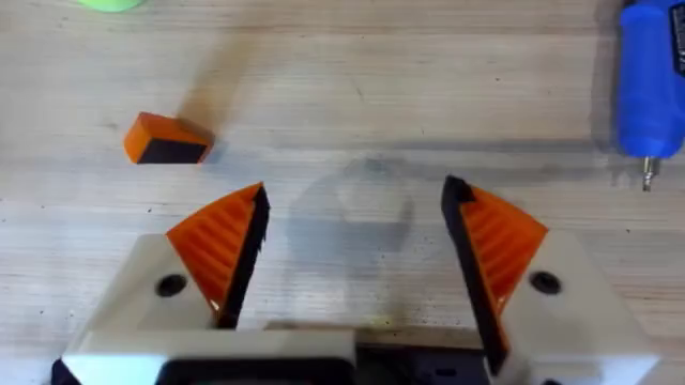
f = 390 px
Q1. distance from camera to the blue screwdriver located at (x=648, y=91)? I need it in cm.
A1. Approx. 26.7 cm

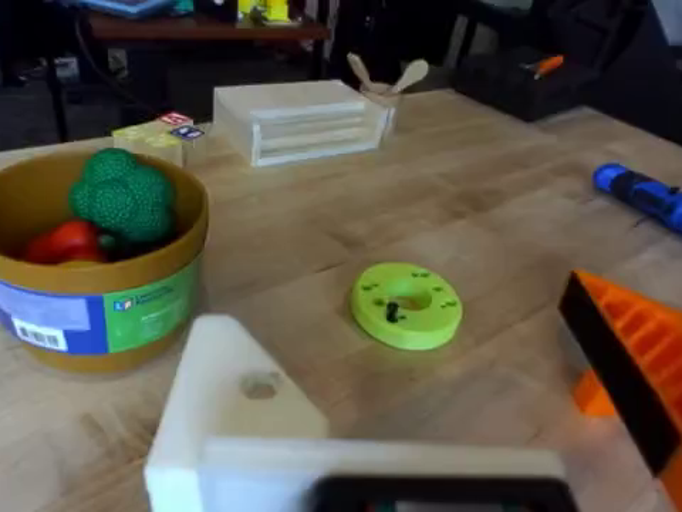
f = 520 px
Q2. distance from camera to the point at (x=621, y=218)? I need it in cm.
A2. Approx. 64.6 cm

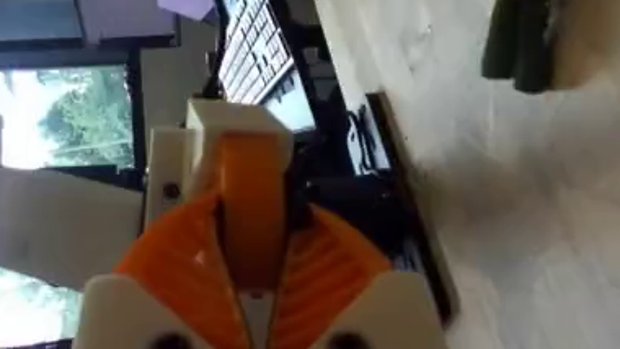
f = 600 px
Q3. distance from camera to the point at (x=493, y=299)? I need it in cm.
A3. Approx. 35.5 cm

